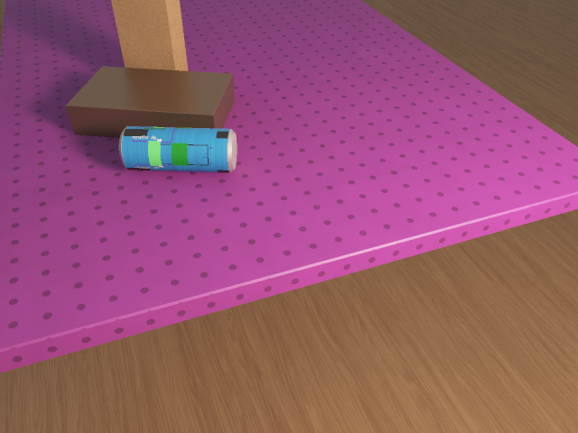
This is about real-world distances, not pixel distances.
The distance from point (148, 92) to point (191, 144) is 154 mm.
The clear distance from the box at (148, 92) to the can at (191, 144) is 28 mm.
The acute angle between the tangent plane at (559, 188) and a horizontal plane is 0°.
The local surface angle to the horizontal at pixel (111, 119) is 90°.
